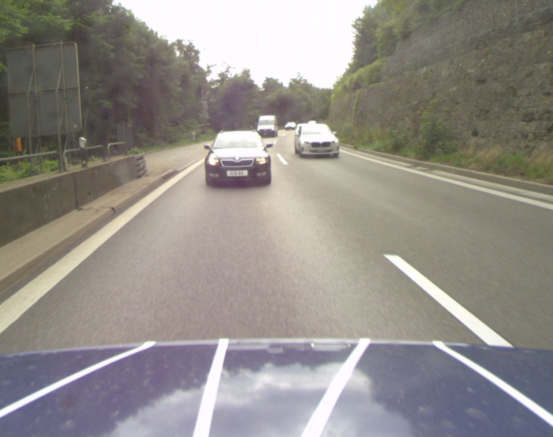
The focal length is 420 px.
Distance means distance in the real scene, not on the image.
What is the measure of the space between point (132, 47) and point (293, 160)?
71.0 feet

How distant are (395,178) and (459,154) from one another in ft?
10.2

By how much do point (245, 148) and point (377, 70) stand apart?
60.3ft

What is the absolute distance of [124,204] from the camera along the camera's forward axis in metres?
8.52

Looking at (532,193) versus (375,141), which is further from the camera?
(375,141)

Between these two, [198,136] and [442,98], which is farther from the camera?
[198,136]

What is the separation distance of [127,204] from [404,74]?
19153mm

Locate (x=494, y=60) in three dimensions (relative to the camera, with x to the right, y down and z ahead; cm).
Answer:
(673, -496, 1329)

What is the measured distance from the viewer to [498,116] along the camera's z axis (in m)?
12.7

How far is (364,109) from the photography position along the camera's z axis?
28.3 metres

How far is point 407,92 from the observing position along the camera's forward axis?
20079mm

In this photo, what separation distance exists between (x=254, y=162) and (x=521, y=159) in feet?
22.7

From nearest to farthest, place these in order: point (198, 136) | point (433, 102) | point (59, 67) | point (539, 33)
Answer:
point (59, 67) → point (539, 33) → point (433, 102) → point (198, 136)

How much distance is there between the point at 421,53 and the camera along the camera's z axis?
70.2ft

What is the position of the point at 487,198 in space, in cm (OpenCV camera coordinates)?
(436, -51, 960)

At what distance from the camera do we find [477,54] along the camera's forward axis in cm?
1439

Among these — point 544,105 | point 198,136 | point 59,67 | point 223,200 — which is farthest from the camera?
point 198,136

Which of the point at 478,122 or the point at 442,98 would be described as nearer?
the point at 478,122

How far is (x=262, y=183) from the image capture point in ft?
40.1

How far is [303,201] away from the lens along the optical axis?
931 centimetres

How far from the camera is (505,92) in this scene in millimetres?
12517

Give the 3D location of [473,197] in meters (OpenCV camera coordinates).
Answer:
(4.18, -0.53, 9.78)

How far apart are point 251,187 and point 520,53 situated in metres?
8.48
